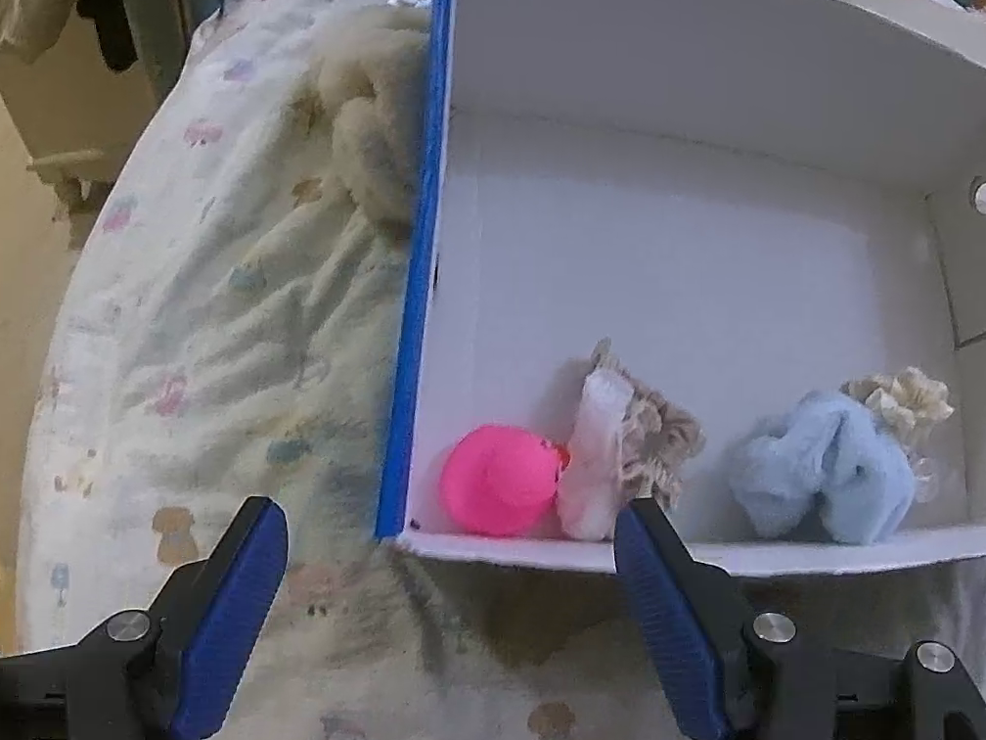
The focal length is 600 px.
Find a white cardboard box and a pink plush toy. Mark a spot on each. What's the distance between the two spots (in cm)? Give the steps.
White cardboard box: pixel (702, 23), depth ~ 22.8 cm
Pink plush toy: pixel (502, 479), depth ~ 21.7 cm
Gap in the image plane ~ 21.6 cm
Depth gap = 22.8 - 21.7 = 1.1 cm
Total distance = sqrt(gap in the image plane**2 + depth gap**2) = sqrt(21.6**2 + 1.1**2) = 21.6 cm
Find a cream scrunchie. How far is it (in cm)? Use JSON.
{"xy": [903, 400], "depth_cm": 22.4}
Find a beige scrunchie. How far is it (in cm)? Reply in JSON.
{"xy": [639, 449], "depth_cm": 22.2}
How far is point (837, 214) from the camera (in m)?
0.299
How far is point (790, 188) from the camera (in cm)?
30.3
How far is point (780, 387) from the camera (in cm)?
26.5
